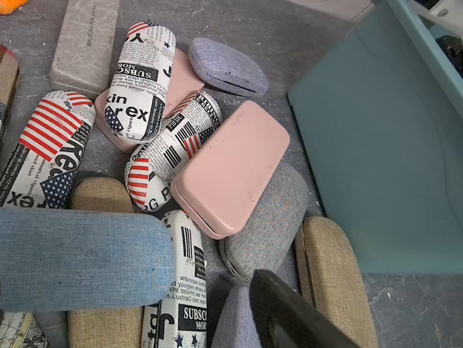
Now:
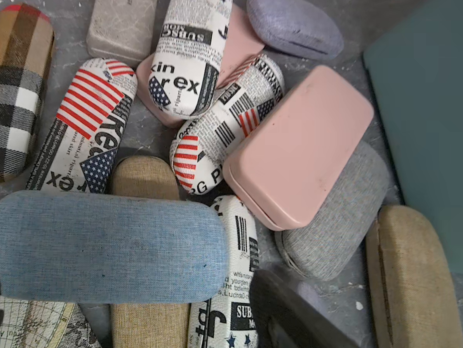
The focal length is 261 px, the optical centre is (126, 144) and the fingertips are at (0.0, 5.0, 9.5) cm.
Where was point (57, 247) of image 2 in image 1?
[16, 257]
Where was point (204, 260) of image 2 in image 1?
[153, 264]
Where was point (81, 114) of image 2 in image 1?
[42, 139]
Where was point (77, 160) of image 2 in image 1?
[37, 180]
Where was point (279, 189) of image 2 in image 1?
[216, 201]
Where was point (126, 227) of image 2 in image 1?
[81, 236]
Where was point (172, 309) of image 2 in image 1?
[126, 317]
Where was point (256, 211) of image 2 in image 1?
[199, 222]
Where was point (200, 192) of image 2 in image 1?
[152, 209]
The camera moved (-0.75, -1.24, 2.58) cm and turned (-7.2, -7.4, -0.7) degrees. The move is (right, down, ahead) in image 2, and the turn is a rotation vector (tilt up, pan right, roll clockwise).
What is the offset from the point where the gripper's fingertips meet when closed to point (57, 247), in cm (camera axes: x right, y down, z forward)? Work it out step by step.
Same point in image 1: (16, 257)
Lens distortion: small
Corrected for the turn = (16, 257) rotated by (7.2, 7.4, 0.7) degrees = (57, 215)
Disparity in y = 215 − 247 = -32 px
Pixels from centre = 215 − 144 = 71 px
Depth = (focal length × move down − pixels from centre × move ahead) ÷ disparity = (261 × (-1.24) − 71 × 2.58) ÷ (-32) = (-323.64 − 183.18) ÷ (-32) = -506.82 ÷ (-32) = 15.8 cm
Right of the camera ≈ -4.2 cm
Down from the camera ≈ 5.8 cm
Offset = (right, down, depth) − fingertips = (-4.2, 5.8, 15.8) − (0.0, 5.0, 9.5) = (-4.2, 0.8, 6.3) cm
Would the fingertips close on that exact spot? no
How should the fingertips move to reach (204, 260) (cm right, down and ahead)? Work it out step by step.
Same point in image 1: (153, 264)
Lens distortion: small
Corrected for the turn = (153, 264) rotated by (7.2, 7.4, 0.7) degrees = (184, 229)
Disparity in y = 229 − 260 = -31 px
Pixels from centre = 229 − 144 = 85 px
Depth = (focal length × move down − pixels from centre × move ahead) ÷ disparity = (261 × (-1.24) − 85 × 2.58) ÷ (-31) = (-323.64 − 219.3) ÷ (-31) = -542.94 ÷ (-31) = 17.5 cm
Right of the camera ≈ 5.2 cm
Down from the camera ≈ 7.3 cm
Offset = (right, down, depth) − fingertips = (5.2, 7.3, 17.5) − (0.0, 5.0, 9.5) = (5.2, 2.3, 8.0) cm
Would the fingertips close on that exact spot? no
